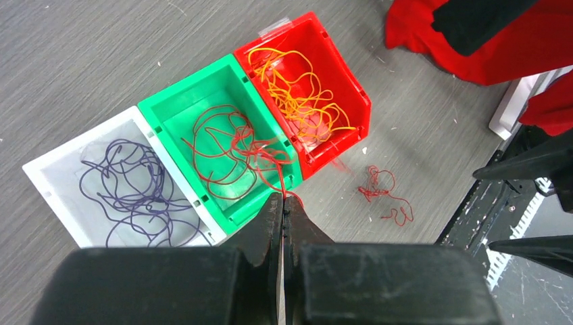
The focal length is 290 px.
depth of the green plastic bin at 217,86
The distance between the lens and the green plastic bin at 217,86 is 38.1 cm.

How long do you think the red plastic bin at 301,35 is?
The estimate for the length of the red plastic bin at 301,35 is 18.0 cm.

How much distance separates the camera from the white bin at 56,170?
The white bin at 56,170 is at a depth of 30.1 cm.

